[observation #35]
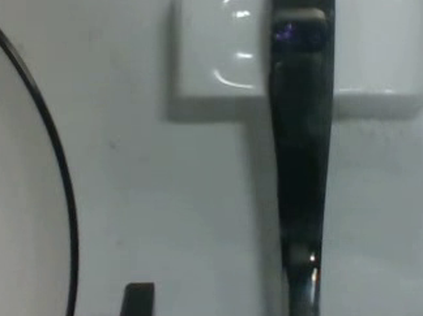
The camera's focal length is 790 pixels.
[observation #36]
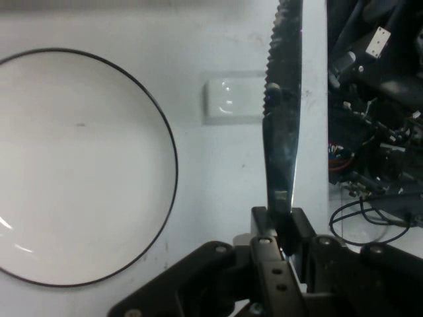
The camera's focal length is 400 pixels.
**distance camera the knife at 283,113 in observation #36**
6.7 in

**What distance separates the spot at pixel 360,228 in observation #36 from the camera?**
36.6 in

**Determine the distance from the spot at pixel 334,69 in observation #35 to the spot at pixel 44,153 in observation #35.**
3.1 in

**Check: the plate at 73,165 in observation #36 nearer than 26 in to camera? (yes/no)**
Yes

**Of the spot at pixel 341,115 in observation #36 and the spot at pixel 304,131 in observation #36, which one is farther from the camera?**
The spot at pixel 341,115 in observation #36

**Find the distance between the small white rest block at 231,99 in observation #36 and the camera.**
12.3 in

